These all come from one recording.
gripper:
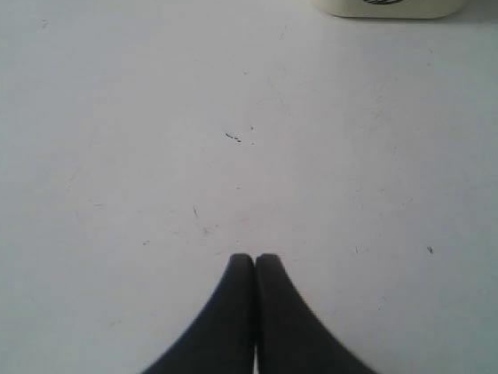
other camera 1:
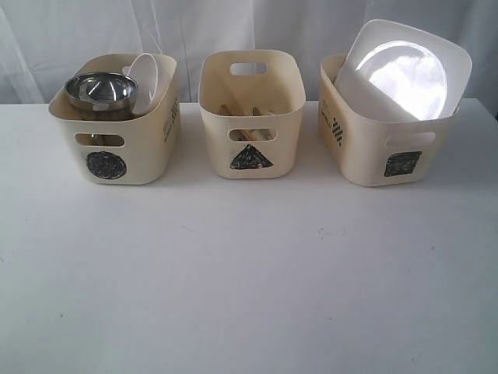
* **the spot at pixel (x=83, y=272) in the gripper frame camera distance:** 9.9 inches
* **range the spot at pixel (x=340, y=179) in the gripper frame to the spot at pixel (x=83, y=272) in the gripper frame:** 6.6 inches
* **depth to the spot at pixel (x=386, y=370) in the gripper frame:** 8.3 inches
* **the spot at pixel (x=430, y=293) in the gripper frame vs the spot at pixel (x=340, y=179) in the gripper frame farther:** the spot at pixel (x=340, y=179) in the gripper frame
